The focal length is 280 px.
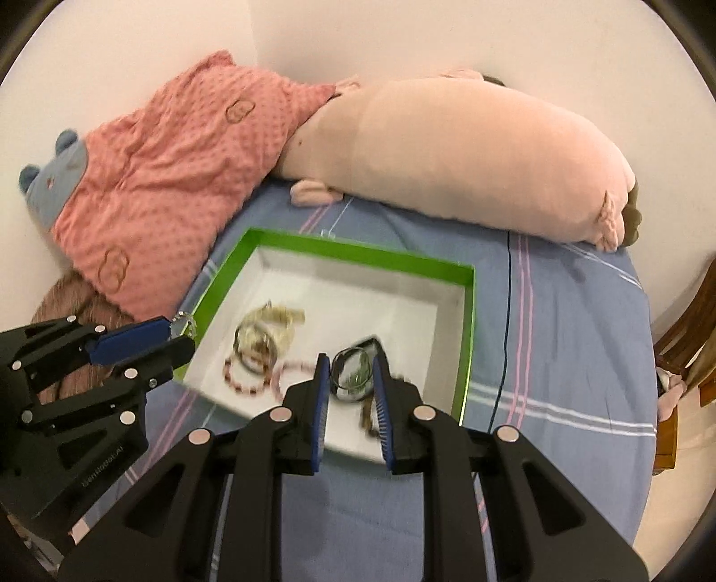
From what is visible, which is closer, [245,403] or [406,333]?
[245,403]

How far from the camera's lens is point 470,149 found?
0.318 metres

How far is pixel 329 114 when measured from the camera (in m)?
0.407

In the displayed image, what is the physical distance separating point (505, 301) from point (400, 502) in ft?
0.909

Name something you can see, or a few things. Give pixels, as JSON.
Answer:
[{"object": "thin wire ring", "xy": [353, 372]}]

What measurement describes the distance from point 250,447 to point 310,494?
22.3 centimetres

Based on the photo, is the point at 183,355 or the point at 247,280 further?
the point at 247,280

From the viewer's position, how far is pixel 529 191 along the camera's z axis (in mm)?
309

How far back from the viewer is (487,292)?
0.341 meters

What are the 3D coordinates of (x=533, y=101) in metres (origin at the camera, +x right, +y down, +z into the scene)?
(0.289, -0.307, 0.291)

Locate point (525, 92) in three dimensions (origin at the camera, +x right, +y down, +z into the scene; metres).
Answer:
(0.344, -0.400, 0.358)

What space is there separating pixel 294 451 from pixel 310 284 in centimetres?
30.4

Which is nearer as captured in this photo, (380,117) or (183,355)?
(183,355)

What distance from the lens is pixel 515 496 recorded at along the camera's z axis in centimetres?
4.1

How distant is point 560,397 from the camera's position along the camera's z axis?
9.71 inches

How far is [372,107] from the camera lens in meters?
0.375

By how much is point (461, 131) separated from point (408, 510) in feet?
1.510

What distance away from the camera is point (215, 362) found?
0.300 meters
